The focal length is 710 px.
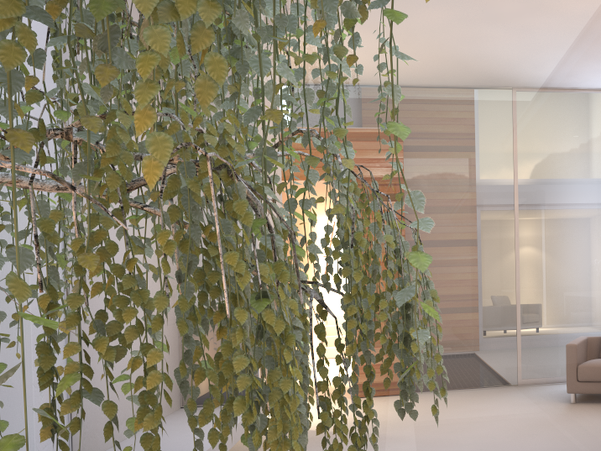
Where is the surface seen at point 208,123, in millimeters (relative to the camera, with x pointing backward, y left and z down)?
(-993, 109, -125)

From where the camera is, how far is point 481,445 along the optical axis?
10.6 feet

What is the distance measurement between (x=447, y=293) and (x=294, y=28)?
90.0 inches

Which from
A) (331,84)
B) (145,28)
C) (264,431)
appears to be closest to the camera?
(145,28)

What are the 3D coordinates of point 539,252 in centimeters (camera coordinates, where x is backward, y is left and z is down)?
(-328, -110, 11)

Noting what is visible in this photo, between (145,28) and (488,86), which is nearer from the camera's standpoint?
(145,28)

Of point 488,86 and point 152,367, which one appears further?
point 488,86

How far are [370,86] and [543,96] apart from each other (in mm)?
820

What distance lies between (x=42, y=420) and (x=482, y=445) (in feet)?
8.72

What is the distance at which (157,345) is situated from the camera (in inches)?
69.4

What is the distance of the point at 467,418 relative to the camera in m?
3.25

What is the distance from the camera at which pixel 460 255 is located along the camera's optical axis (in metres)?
3.32

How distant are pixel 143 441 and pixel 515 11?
3012 mm

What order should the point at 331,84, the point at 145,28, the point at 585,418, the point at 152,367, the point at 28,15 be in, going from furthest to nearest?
the point at 585,418 > the point at 331,84 > the point at 152,367 > the point at 28,15 > the point at 145,28

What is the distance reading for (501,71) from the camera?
3.37 meters

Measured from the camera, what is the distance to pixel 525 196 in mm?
3309

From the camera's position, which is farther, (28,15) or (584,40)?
(584,40)

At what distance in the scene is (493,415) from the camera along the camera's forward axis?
3241 mm

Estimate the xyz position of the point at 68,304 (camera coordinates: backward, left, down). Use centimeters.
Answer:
(-94, 25, 9)

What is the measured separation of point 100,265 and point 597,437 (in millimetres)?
2856

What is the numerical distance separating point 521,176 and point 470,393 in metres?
1.07

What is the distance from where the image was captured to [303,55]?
126 centimetres

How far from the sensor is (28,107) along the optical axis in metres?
1.66
